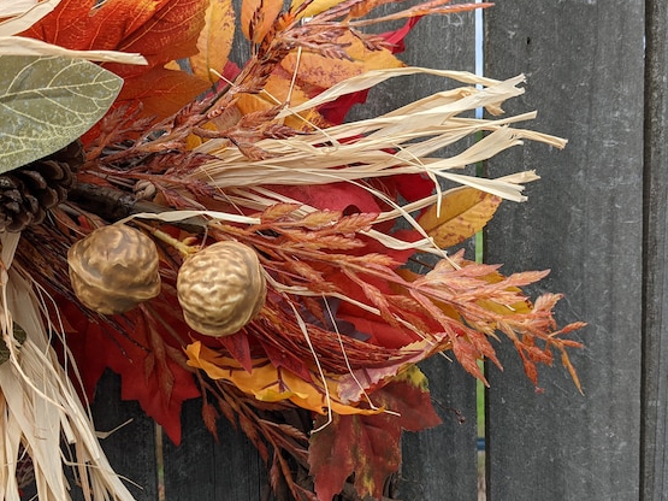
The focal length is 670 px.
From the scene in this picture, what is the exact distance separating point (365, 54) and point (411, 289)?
226 mm

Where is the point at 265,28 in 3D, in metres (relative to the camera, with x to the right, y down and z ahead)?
(-0.05, -0.17, 0.52)

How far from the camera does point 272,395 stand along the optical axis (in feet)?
1.56

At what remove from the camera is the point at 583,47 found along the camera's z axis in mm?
757

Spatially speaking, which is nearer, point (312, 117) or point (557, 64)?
point (312, 117)

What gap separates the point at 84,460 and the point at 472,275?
313 millimetres

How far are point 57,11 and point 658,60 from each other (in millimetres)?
650

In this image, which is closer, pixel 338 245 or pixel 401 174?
pixel 338 245

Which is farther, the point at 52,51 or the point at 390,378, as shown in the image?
the point at 390,378

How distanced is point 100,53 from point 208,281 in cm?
14

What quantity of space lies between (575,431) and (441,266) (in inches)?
17.2

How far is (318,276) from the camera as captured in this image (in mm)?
448

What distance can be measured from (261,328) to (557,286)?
0.41 m

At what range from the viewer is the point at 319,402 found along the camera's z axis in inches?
19.4

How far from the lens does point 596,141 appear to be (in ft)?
2.52

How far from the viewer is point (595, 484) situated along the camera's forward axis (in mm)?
813

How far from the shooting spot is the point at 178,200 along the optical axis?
1.53 ft

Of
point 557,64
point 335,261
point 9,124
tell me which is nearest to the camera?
point 9,124

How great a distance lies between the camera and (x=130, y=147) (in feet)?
1.65

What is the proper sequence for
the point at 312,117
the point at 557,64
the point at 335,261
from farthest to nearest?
1. the point at 557,64
2. the point at 312,117
3. the point at 335,261

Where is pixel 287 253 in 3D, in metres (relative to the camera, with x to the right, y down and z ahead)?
(-0.03, 0.00, 0.46)

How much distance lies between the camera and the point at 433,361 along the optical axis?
0.77 meters

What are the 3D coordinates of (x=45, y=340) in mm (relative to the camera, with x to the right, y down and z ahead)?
(-213, 66, 476)
